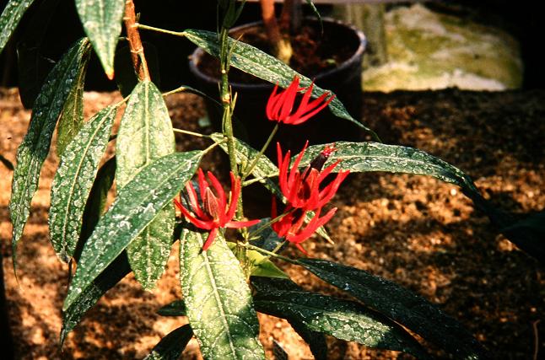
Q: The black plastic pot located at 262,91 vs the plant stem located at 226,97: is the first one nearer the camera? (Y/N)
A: N
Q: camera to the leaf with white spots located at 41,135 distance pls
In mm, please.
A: 616 millimeters
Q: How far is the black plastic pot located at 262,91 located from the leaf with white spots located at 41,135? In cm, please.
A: 44.5 centimeters
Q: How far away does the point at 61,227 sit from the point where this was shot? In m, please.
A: 0.608 meters
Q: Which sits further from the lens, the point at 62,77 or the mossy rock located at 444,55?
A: the mossy rock located at 444,55
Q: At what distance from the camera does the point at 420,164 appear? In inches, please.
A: 24.7 inches
